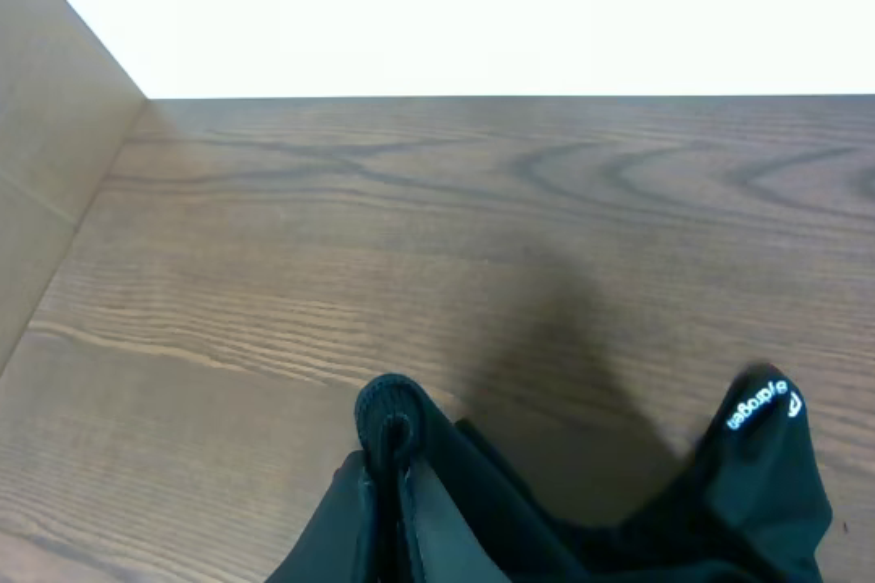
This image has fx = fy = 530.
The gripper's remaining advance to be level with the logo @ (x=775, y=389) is 23.6 centimeters.
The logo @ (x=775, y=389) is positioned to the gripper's right.
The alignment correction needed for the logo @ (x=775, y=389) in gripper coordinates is 27.9 centimeters to the right and 15.6 centimeters down.
